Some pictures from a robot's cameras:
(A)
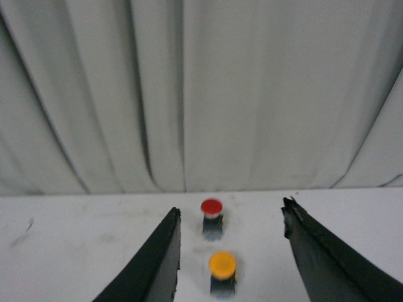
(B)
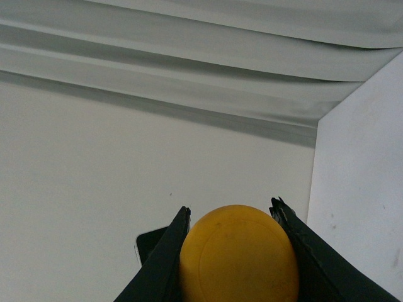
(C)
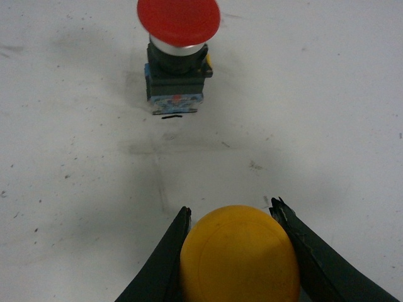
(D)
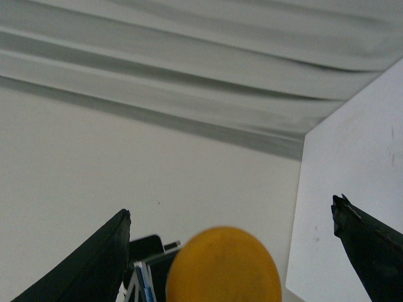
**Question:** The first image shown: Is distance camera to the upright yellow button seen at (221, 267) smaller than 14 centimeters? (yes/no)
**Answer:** No.

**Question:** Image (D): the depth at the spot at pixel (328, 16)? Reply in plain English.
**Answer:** 38.1 centimeters, roughly.

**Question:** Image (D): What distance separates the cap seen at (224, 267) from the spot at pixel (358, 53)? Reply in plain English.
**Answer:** approx 51.1 centimeters

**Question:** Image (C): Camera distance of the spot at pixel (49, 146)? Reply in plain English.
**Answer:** Looks like 15.8 centimeters.

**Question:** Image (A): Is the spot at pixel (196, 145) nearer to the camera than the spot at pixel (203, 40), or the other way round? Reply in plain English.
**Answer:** I'd say the spot at pixel (203, 40).

